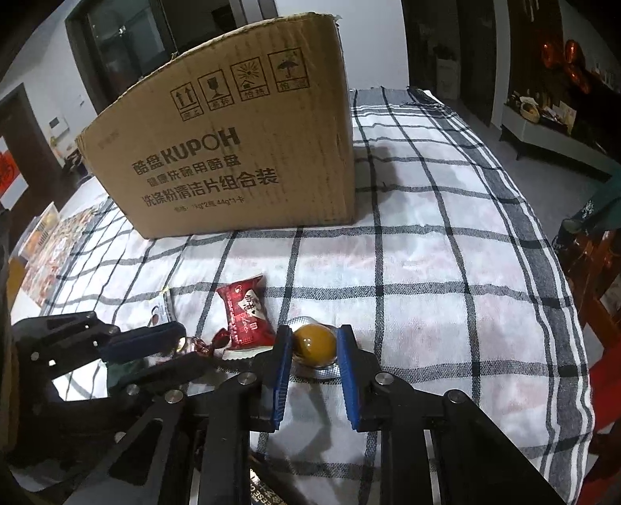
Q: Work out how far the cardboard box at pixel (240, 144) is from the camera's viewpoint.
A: The depth of the cardboard box at pixel (240, 144) is 13.6 cm.
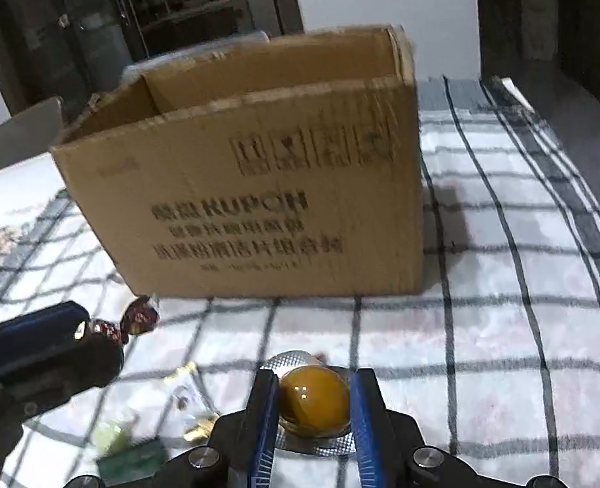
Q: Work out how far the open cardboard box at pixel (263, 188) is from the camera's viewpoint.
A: The depth of the open cardboard box at pixel (263, 188) is 22.1 cm.
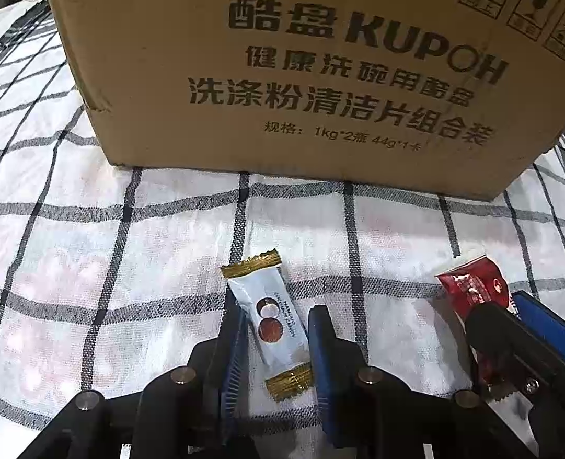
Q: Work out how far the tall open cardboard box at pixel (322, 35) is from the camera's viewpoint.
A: The depth of the tall open cardboard box at pixel (322, 35) is 9.0 cm.
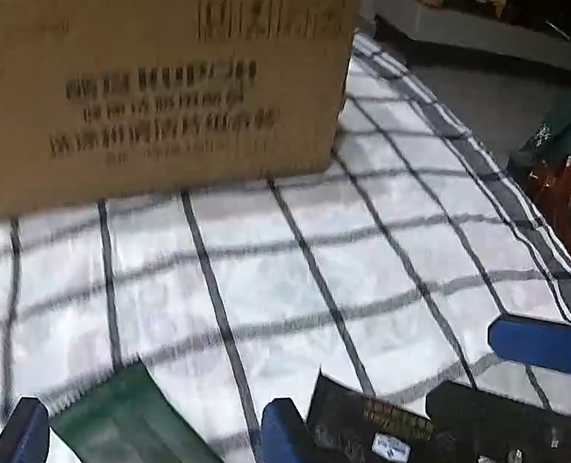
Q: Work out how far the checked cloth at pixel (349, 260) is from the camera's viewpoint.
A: The depth of the checked cloth at pixel (349, 260) is 27.6 cm.
